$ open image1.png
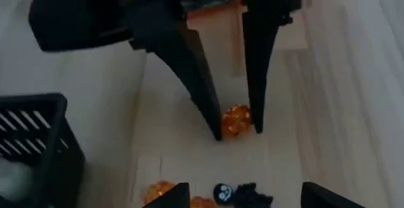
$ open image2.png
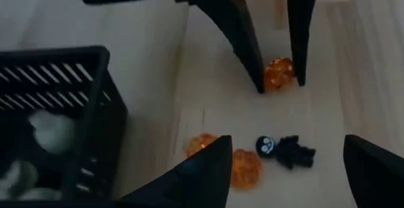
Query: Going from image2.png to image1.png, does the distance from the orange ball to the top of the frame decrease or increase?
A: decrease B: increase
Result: B: increase
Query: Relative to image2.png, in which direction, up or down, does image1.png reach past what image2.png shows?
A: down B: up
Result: B: up
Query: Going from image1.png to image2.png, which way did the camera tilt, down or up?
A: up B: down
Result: B: down
